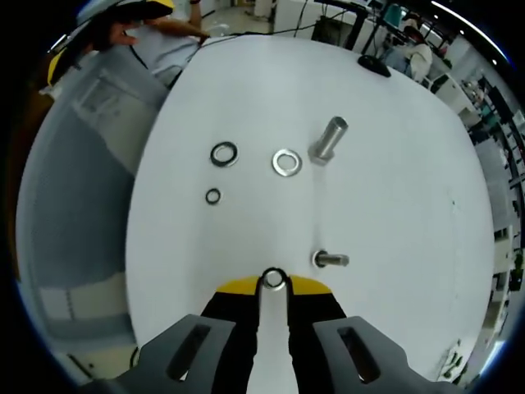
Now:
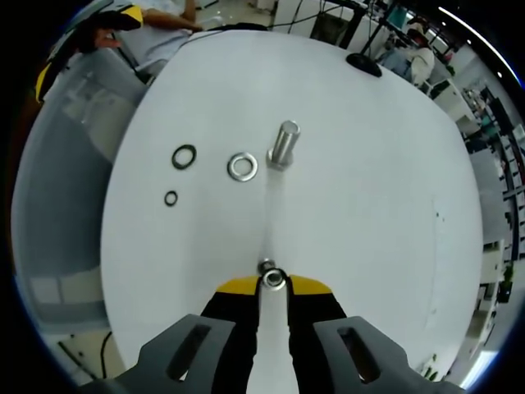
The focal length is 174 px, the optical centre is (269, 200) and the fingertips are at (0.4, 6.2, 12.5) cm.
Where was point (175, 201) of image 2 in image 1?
[218, 199]
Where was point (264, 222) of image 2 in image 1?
[313, 216]
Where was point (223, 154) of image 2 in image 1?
[265, 150]
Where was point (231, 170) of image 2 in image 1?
[275, 165]
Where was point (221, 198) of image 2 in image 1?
[268, 193]
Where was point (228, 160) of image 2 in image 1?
[271, 156]
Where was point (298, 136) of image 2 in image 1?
[345, 130]
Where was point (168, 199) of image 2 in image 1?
[210, 197]
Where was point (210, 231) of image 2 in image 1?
[259, 227]
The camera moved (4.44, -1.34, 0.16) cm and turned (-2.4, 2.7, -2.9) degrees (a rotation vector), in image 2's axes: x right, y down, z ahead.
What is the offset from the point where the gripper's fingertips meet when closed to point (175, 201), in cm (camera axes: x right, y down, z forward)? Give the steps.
Match in image 1: (218, 199)
Lens distortion: too large to triangulate
Estimated depth ≈ 18.0 cm
Right of the camera ≈ -10.8 cm
Down from the camera ≈ 0.1 cm
From the fingertips = (right, down, depth) − fingertips = (-10.8, 0.1, 18.0) − (0.4, 6.2, 12.5) = (-11.2, -6.1, 5.5) cm
Is that point where the fingertips would close? no
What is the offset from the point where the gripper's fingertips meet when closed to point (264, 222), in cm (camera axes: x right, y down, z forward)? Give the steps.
Match in image 1: (313, 216)
Lens distortion: small
With the camera's turn undone = (313, 216) rotated by (2.4, -2.7, 2.9) degrees = (304, 211)
Parallax in x = 304 − 264 = 40 px
Pixels from centre = 304 − 269 = 35 px
Depth = (focal length × move right − pixels from centre × move ahead) ÷ parallax = (174 × 4.44 − 35 × 0.16) ÷ 40 = (772.56 − 5.6) ÷ 40 = 766.96 ÷ 40 = 19.2 cm
Right of the camera = (x − centre x) × depth ÷ focal length = (264 − 269) × 19.2 ÷ 174 = -0.6 cm
Down from the camera = (y − centre y) × depth ÷ focal length = (222 − 200) × 19.2 ÷ 174 = 2.4 cm
From the fingertips = (right, down, depth) − fingertips = (-0.6, 2.4, 19.2) − (0.4, 6.2, 12.5) = (-1.0, -3.8, 6.7) cm
Is that point where the fingertips would close? no
